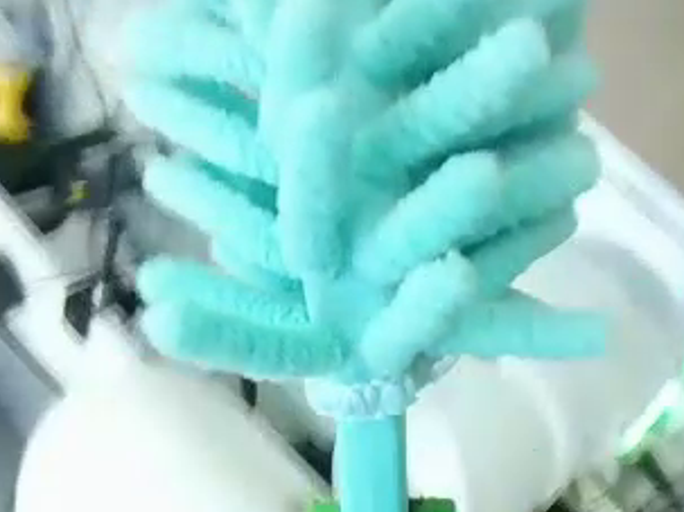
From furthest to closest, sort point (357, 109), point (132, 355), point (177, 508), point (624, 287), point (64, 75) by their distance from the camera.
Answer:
1. point (64, 75)
2. point (132, 355)
3. point (624, 287)
4. point (177, 508)
5. point (357, 109)

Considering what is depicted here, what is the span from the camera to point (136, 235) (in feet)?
2.938

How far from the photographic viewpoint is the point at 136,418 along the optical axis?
33.1cm

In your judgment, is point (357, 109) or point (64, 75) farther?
point (64, 75)

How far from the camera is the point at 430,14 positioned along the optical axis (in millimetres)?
96

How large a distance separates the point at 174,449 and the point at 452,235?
253 mm

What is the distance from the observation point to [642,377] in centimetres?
48.7

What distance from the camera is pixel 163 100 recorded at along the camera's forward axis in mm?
110

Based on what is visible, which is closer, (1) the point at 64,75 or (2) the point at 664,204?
(2) the point at 664,204

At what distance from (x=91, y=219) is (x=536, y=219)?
850 millimetres

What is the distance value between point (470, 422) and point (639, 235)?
219 mm

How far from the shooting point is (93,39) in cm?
83.8

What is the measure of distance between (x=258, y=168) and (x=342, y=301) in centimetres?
2.0

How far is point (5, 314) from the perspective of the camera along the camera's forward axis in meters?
0.905

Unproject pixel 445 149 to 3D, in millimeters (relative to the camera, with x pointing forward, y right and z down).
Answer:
(100, 13, -13)

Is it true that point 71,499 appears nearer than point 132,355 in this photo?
Yes

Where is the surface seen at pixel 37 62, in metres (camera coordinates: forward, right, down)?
(0.907, -0.359, -0.237)

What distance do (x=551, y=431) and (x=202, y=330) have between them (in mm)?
344

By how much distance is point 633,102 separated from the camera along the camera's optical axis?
359 mm

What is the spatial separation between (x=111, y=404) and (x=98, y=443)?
2.1cm

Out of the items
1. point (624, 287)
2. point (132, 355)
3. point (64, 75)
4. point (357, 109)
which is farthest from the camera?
point (64, 75)

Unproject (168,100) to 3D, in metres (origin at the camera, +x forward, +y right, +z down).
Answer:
(0.110, -0.024, -0.022)

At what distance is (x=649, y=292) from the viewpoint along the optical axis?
500mm
